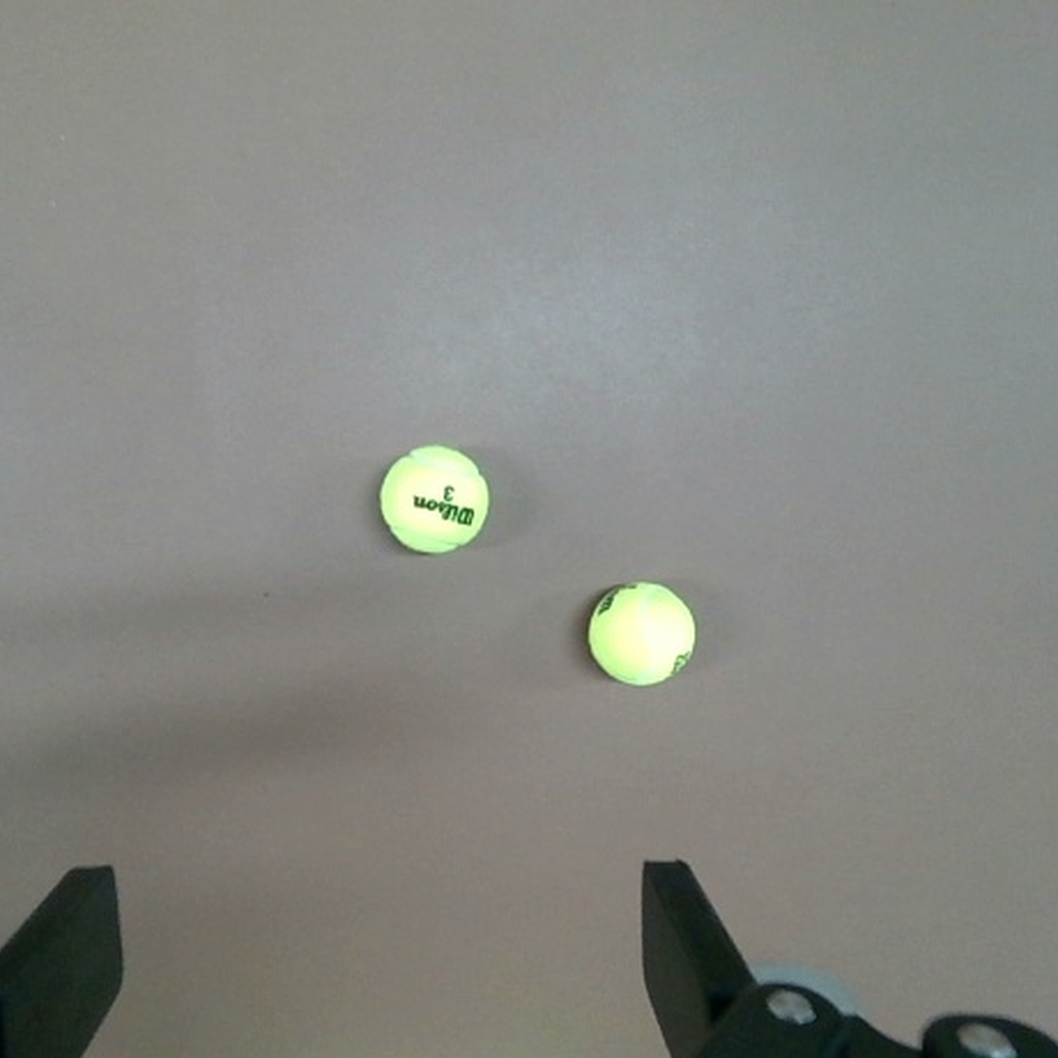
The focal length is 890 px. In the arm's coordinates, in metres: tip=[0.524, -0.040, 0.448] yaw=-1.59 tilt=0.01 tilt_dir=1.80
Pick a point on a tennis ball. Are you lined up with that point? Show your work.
Tennis ball: pixel (642, 626)
Going straight down, the gripper lands at: (422, 564)
Error right in the picture ≈ 0.141 m
Error up in the picture ≈ -0.035 m
Picture right, in the arm's axes = (cos(yaw), sin(yaw)) = (cos(-1.59), sin(-1.59)) = (-0.019, -1.000)
Picture up, in the arm's axes = (-sin(yaw), cos(yaw)) = (1.000, -0.019)
Move = error right × picture right + error up × picture up = 0.141 × (-0.019, -1.000) + (-0.035) × (1.000, -0.019) = (-0.038, -0.140) m
New position = tip + move = (0.524, -0.040) + (-0.038, -0.140) = (0.486, -0.180) m
Distance to move = √((-0.038)² + (-0.140)²) = 0.145 m
Lined up (within 0.02 m)? 0.145 ≥ 0.02, so no
